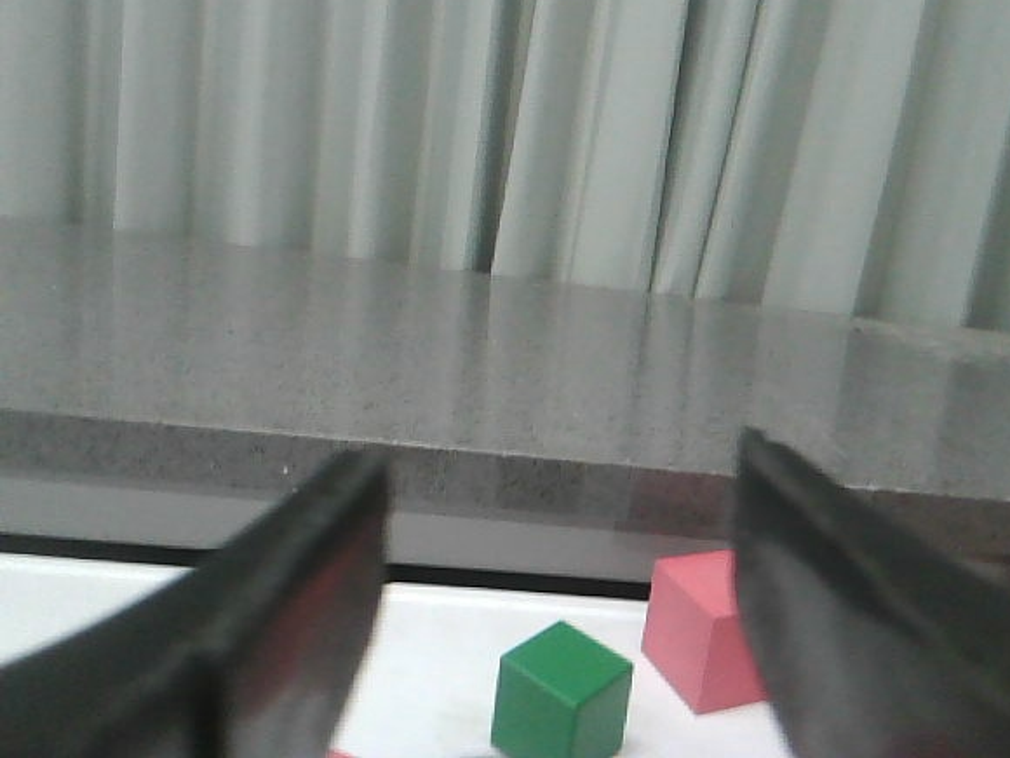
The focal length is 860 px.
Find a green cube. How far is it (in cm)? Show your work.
Pixel: (563, 692)
Endpoints: (499, 685), (627, 701)
Span in pixels = sqrt((627 - 499)**2 + (701 - 685)**2) = 129 px
Real span ~ 6.3 cm
Depth = focal length * real span / span in pixels = 860 * 6.3 / 129 = 42.0 cm
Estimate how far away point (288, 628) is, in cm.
9.6
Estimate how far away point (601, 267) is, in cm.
123.7
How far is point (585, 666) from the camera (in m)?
0.42
